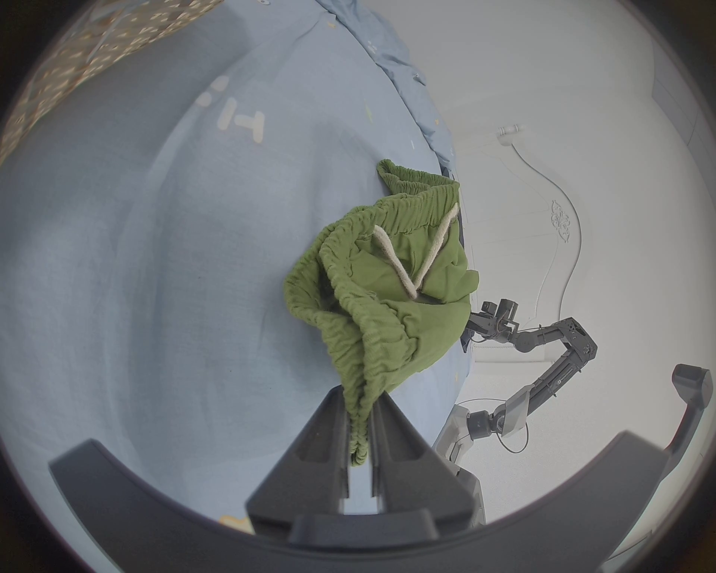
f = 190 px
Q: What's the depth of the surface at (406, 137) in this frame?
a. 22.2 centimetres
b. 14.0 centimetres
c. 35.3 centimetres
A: c
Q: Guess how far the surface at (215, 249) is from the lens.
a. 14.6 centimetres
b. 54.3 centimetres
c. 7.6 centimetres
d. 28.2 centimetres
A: c
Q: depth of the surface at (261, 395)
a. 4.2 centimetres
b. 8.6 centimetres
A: b
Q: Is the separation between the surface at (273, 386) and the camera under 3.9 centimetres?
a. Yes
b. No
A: b
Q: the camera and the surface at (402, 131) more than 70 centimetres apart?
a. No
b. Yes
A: a
